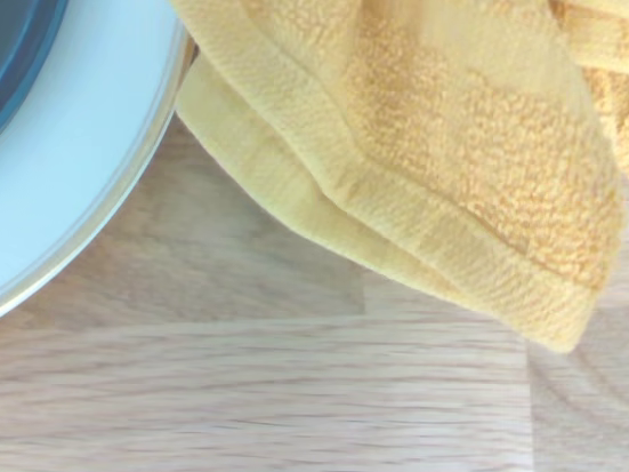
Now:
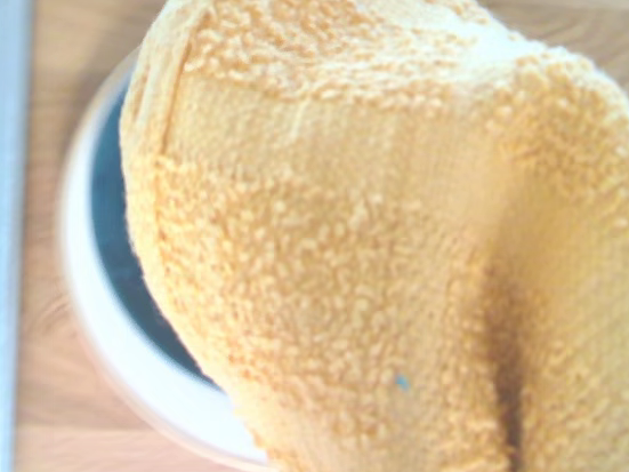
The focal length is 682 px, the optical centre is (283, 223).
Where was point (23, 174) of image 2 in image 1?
out of view
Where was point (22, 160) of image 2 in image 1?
out of view
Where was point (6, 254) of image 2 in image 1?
out of view
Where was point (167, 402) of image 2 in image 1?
out of view
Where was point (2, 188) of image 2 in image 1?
out of view
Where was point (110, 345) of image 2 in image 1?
out of view
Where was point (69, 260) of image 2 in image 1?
out of view
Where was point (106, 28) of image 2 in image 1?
out of view
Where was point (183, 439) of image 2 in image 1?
out of view
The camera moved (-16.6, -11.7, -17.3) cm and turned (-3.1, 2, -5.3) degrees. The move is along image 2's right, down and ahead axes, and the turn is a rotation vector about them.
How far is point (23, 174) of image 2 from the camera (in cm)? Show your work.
In image 1: out of view, so can't triangulate
Depth: about 38.3 cm
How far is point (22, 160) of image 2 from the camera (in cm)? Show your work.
In image 1: out of view, so can't triangulate
Depth: about 38.3 cm
